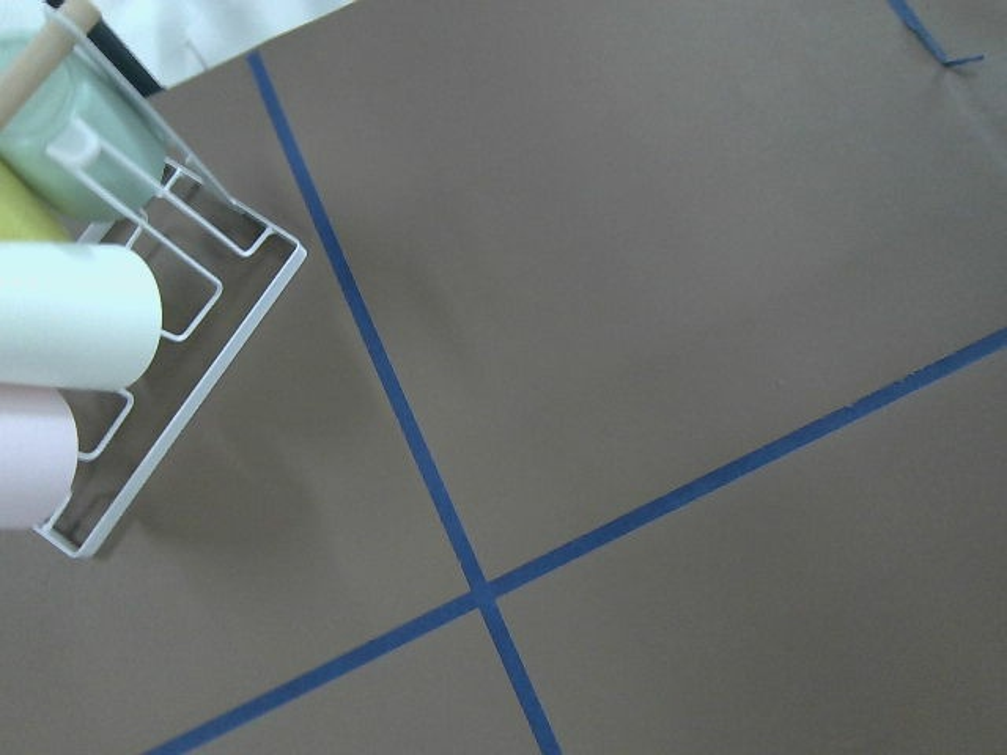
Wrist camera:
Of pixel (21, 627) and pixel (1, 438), pixel (1, 438) is higher.
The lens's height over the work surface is 41.6 cm.
